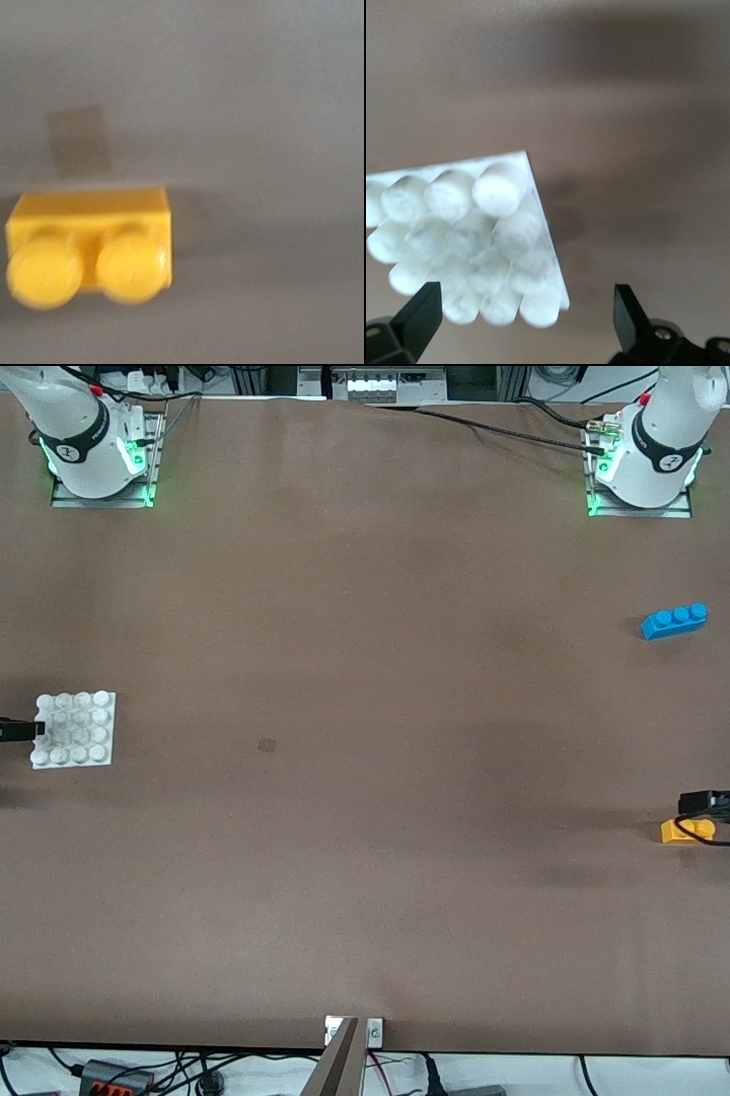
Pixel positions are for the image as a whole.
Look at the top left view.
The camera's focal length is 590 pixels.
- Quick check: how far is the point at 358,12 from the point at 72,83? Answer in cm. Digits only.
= 13.1
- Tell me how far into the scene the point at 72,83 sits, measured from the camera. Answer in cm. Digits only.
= 25.6
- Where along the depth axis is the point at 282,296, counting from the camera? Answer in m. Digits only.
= 0.292
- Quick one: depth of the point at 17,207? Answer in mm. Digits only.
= 248
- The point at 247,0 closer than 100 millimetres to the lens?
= No
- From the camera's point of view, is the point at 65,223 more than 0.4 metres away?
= No
